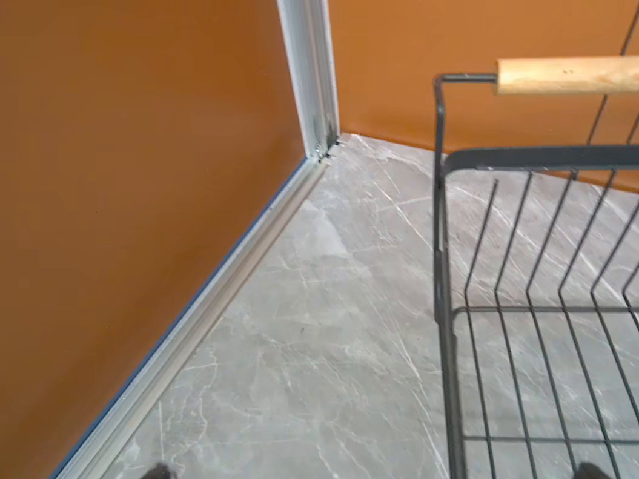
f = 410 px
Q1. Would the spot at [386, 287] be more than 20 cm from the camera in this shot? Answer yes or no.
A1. Yes.

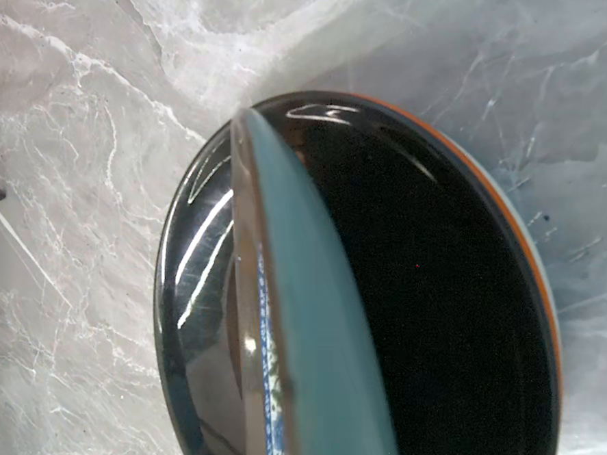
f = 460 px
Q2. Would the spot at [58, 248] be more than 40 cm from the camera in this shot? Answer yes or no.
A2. No.

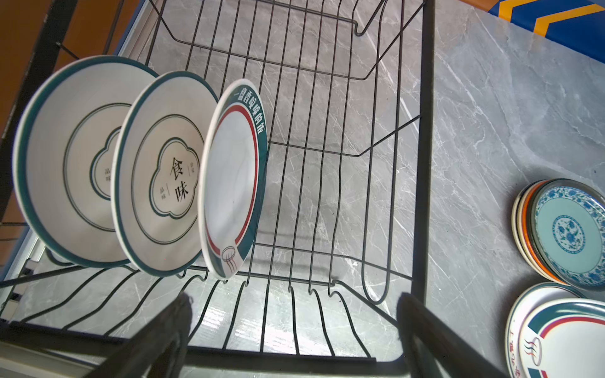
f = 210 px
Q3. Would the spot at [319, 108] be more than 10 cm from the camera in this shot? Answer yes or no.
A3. Yes.

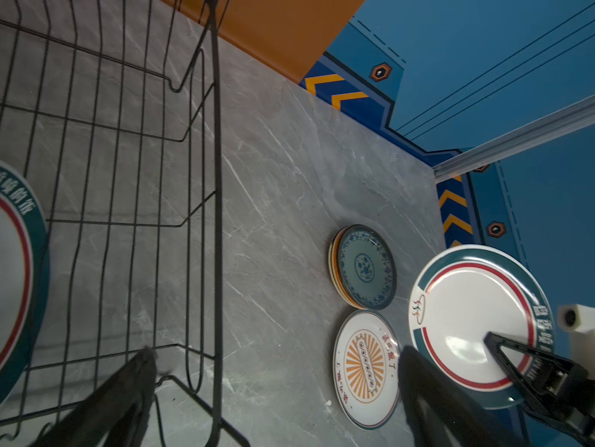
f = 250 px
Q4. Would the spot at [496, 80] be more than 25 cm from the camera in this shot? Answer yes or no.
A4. Yes.

